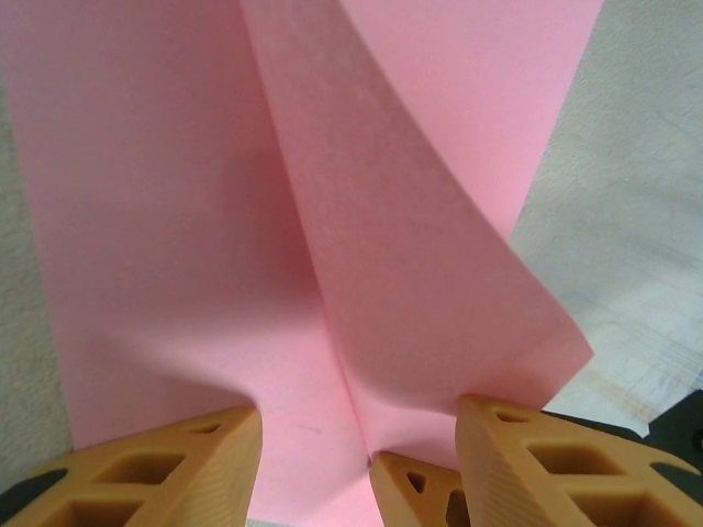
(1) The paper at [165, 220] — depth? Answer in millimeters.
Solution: Roughly 62 millimeters.
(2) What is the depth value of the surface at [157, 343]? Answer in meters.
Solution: Maybe 0.07 meters.
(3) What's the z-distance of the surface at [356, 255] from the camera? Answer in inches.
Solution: Depth: 3 inches.
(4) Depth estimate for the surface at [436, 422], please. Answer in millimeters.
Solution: Estimated at 105 millimeters.
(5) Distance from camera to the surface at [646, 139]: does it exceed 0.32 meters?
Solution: no
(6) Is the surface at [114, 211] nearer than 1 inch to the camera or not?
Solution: no
